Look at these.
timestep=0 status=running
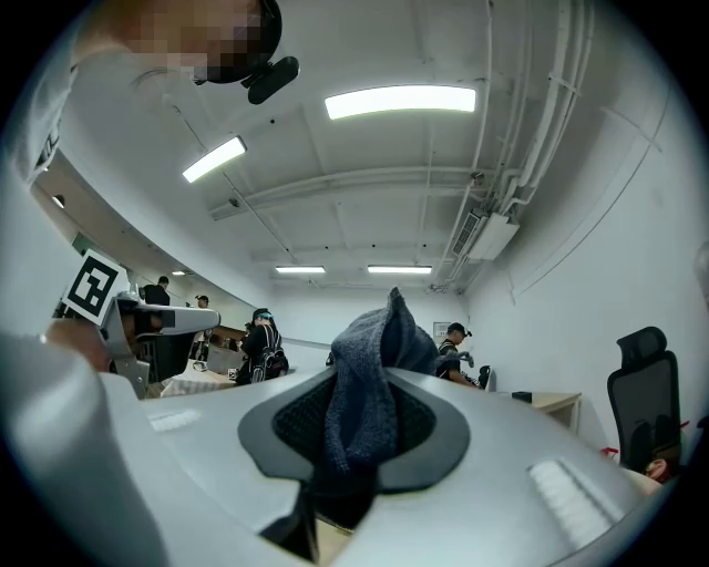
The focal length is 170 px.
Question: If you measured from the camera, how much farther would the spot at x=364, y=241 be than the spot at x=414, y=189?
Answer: From the camera, the spot at x=364, y=241 is more distant than the spot at x=414, y=189 by 4.4 ft.

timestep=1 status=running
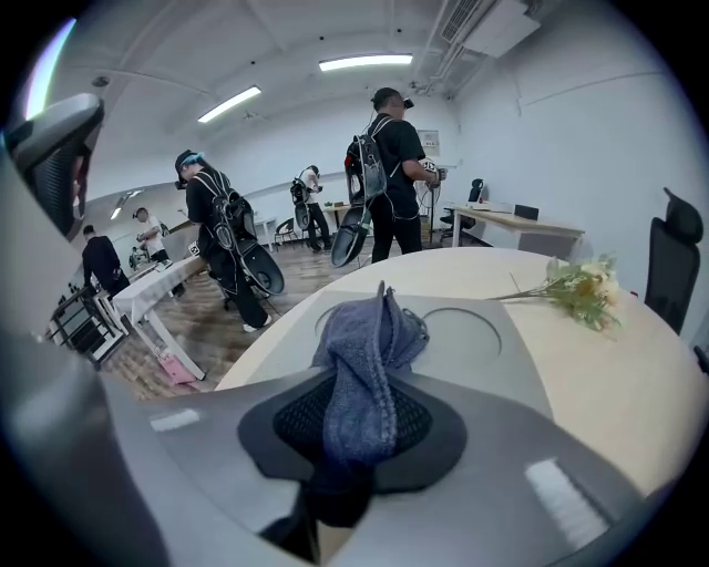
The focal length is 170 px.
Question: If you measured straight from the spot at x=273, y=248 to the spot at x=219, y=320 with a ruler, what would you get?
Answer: The spot at x=273, y=248 and the spot at x=219, y=320 sit about 8.9 ft from each other.

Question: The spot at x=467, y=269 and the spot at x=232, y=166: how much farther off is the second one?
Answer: From the viewpoint, the spot at x=232, y=166 is farther than the spot at x=467, y=269 by approximately 9.1 ft.

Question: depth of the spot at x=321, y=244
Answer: The spot at x=321, y=244 appears at a camera distance of 11.7 ft.

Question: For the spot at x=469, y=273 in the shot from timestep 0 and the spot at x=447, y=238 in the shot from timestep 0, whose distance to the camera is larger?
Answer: Given the spot at x=469, y=273 in the shot from timestep 0 and the spot at x=447, y=238 in the shot from timestep 0, the farther one from the lens is the spot at x=469, y=273 in the shot from timestep 0.

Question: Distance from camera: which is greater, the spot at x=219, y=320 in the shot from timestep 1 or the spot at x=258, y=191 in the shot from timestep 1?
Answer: Of the pair the spot at x=219, y=320 in the shot from timestep 1 and the spot at x=258, y=191 in the shot from timestep 1, the one farther out is the spot at x=258, y=191 in the shot from timestep 1.

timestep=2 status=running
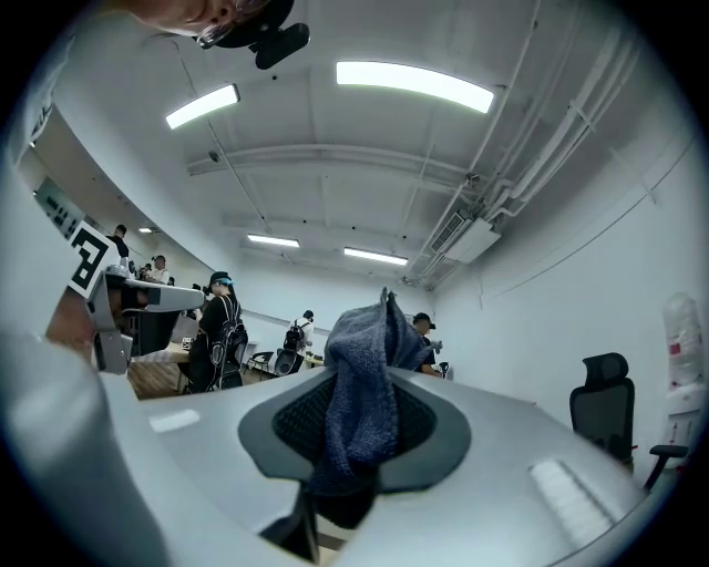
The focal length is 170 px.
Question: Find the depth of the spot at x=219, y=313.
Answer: From the look of it, the spot at x=219, y=313 is 3.5 ft from the camera.

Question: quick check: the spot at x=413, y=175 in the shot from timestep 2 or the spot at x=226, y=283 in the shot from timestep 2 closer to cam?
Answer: Of the spot at x=413, y=175 in the shot from timestep 2 and the spot at x=226, y=283 in the shot from timestep 2, nearest the camera position is the spot at x=226, y=283 in the shot from timestep 2.

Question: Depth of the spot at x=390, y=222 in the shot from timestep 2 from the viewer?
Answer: The depth of the spot at x=390, y=222 in the shot from timestep 2 is 10.1 ft.

